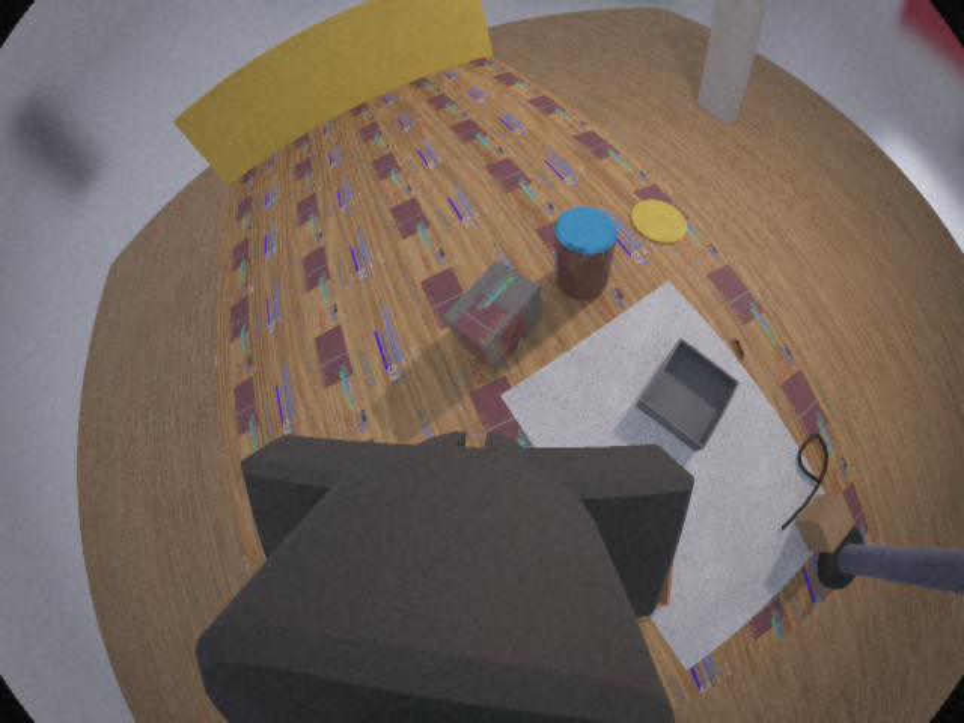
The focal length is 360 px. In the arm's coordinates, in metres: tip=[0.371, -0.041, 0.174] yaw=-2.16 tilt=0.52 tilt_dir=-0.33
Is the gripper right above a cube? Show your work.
Cube: pixel (824, 523)
Spot straight below the gripper: (518, 469)
Offset right in the image ~ 0.378 m
Offset up in the image ~ -0.103 m
Image right, in the arm's axes = (cos(yaw), sin(yaw)) = (cos(-2.16), sin(-2.16)) = (-0.556, -0.831)
Image up, in the arm's axes = (-sin(yaw), cos(yaw)) = (0.831, -0.556)
Move = offset right * image right + offset up * image up = 0.378 * (-0.556, -0.831) + (-0.103) * (0.831, -0.556) = (-0.296, -0.257) m
Goal = tip + move = (0.371, -0.041) + (-0.296, -0.257) = (0.075, -0.298) m
Distance to move = sqrt((-0.296)**2 + (-0.257)**2) = 0.392 m
Lined up (within 0.02 m)? 0.392 >= 0.02, so no
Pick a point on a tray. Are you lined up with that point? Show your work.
Tray: pixel (689, 395)
Spot straight below the gripper: (518, 469)
Offset right in the image ~ 0.215 m
Offset up in the image ~ 0.080 m
Image right, in the arm's axes = (cos(yaw), sin(yaw)) = (cos(-2.16), sin(-2.16)) = (-0.556, -0.831)
Image up, in the arm's axes = (-sin(yaw), cos(yaw)) = (0.831, -0.556)
Move = offset right * image right + offset up * image up = 0.215 * (-0.556, -0.831) + 0.080 * (0.831, -0.556) = (-0.053, -0.223) m
Goal = tip + move = (0.371, -0.041) + (-0.053, -0.223) = (0.318, -0.264) m
Distance to move = sqrt((-0.053)**2 + (-0.223)**2) = 0.229 m
Lined up (within 0.02 m)? 0.229 >= 0.02, so no
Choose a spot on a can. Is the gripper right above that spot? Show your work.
Can: pixel (583, 252)
Spot straight below the gripper: (518, 469)
Offset right in the image ~ 0.083 m
Offset up in the image ~ 0.219 m
Image right, in the arm's axes = (cos(yaw), sin(yaw)) = (cos(-2.16), sin(-2.16)) = (-0.556, -0.831)
Image up, in the arm's axes = (-sin(yaw), cos(yaw)) = (0.831, -0.556)
Move = offset right * image right + offset up * image up = 0.083 * (-0.556, -0.831) + 0.219 * (0.831, -0.556) = (0.136, -0.191) m
Goal = tip + move = (0.371, -0.041) + (0.136, -0.191) = (0.507, -0.232) m
Distance to move = sqrt(0.136**2 + (-0.191)**2) = 0.234 m
Lined up (within 0.02 m)? 0.234 >= 0.02, so no
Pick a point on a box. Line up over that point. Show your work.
Box: pixel (496, 315)
Spot straight below the gripper: (518, 469)
Offset right in the image ~ -0.017 m
Offset up in the image ~ 0.158 m
Image right, in the arm's axes = (cos(yaw), sin(yaw)) = (cos(-2.16), sin(-2.16)) = (-0.556, -0.831)
Image up, in the arm's axes = (-sin(yaw), cos(yaw)) = (0.831, -0.556)
Move = offset right * image right + offset up * image up = -0.017 * (-0.556, -0.831) + 0.158 * (0.831, -0.556) = (0.141, -0.074) m
Goal = tip + move = (0.371, -0.041) + (0.141, -0.074) = (0.512, -0.115) m
Distance to move = sqrt(0.141**2 + (-0.074)**2) = 0.159 m
Lined up before the move (within 0.02 m)? 0.159 >= 0.02, so no
